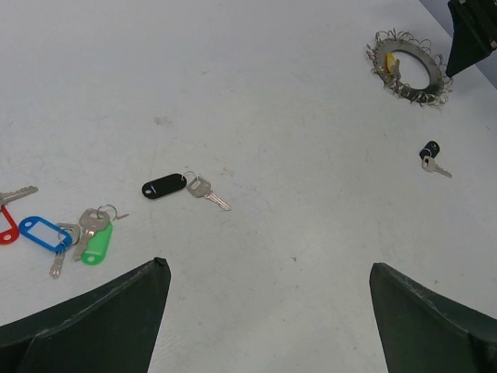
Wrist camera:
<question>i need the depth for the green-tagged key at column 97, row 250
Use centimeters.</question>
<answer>Around 34.2 cm</answer>
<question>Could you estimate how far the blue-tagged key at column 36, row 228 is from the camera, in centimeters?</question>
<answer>Around 33.2 cm</answer>
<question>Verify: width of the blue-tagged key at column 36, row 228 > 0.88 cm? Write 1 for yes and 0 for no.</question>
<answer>1</answer>
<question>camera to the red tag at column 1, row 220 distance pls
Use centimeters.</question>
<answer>Around 32.7 cm</answer>
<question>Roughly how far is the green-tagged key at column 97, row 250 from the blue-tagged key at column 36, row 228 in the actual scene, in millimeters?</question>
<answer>Around 56 mm</answer>
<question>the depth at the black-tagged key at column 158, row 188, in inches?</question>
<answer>Around 15.2 in</answer>
